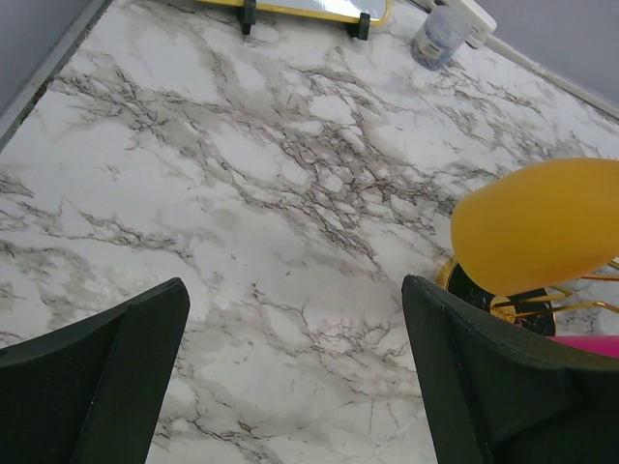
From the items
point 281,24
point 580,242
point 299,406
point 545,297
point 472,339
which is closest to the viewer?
point 472,339

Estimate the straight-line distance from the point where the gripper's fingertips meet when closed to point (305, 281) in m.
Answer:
0.23

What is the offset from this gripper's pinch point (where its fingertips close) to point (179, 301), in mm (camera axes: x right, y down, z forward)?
(-42, 5, -11)

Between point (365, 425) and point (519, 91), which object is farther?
point (519, 91)

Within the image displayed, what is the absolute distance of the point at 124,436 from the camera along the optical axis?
0.10 m

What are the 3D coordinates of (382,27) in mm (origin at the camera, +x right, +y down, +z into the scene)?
(97, -293, 526)

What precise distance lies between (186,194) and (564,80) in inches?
25.51

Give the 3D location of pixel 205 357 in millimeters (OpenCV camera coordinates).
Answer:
(-93, 104, 327)

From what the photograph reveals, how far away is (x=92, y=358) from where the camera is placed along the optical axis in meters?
0.08

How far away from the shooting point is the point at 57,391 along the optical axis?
2.82 inches

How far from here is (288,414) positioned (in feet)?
1.10

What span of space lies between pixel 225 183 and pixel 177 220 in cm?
6.1

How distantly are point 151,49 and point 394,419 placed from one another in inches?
17.82

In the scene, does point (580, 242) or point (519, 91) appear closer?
point (580, 242)

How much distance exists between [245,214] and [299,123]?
0.427ft

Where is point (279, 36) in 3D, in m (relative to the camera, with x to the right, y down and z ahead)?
(-0.042, -0.246, 0.462)

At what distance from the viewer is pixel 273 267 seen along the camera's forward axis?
14.59 inches

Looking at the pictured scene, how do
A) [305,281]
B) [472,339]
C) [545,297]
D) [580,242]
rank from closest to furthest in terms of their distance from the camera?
[472,339] < [580,242] < [305,281] < [545,297]

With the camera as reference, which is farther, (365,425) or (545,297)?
(545,297)

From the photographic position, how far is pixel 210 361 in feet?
1.07

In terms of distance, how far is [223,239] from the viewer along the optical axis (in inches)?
14.31

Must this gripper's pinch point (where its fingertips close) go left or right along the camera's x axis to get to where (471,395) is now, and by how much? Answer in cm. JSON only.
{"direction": "right", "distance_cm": 4.4}

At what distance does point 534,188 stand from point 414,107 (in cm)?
31.1

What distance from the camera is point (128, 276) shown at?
1.071ft

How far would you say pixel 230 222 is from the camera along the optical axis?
0.37 metres

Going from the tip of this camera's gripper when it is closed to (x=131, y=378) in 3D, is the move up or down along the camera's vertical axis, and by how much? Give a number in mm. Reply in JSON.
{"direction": "down", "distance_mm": 19}

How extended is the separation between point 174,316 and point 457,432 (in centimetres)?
9.6
